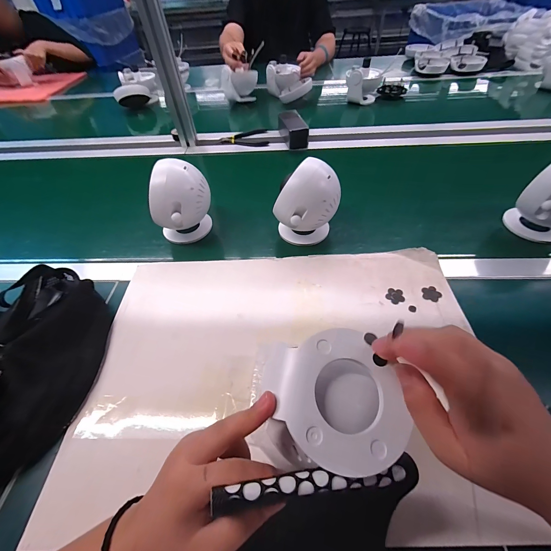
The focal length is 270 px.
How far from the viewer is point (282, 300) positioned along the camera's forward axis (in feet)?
1.310

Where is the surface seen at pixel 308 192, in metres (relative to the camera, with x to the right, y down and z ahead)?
(0.048, -0.124, 0.404)

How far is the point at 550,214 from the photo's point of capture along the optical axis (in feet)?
1.371

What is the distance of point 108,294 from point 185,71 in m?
1.025

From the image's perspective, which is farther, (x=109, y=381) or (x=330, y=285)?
(x=330, y=285)

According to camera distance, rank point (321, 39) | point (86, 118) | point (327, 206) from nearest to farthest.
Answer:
point (327, 206)
point (321, 39)
point (86, 118)

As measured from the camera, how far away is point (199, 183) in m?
0.449

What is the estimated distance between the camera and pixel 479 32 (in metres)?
1.182

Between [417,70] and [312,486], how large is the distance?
139.1 centimetres

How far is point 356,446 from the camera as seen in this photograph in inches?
6.94

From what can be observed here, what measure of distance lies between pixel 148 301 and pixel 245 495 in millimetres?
316

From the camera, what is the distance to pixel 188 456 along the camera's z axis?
17.9 cm

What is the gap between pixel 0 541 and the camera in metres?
0.246

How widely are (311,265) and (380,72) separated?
0.836 m

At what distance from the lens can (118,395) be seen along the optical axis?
0.327 meters

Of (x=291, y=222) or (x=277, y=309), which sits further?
(x=291, y=222)

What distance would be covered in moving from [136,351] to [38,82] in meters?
1.620

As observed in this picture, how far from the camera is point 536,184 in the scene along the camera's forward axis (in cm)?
42.0

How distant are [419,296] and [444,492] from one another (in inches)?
9.08

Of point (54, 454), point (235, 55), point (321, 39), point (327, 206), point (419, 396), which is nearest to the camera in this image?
point (419, 396)

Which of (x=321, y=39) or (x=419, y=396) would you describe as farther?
(x=321, y=39)

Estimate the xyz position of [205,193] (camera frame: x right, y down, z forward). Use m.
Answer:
(-0.120, -0.139, 0.461)

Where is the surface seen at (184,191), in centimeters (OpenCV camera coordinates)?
(-14.4, -13.4, 42.8)
